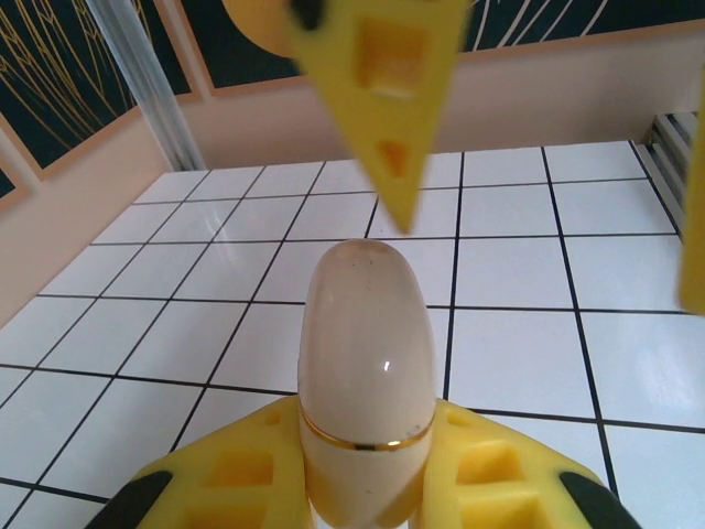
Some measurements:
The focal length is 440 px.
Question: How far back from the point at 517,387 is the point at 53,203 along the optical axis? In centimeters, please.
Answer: 24.2

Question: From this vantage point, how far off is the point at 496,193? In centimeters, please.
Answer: 50.5

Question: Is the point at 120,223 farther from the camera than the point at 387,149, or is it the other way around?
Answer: point at 120,223

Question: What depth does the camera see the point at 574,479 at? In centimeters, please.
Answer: 6.0

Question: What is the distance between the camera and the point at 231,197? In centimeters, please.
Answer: 62.7

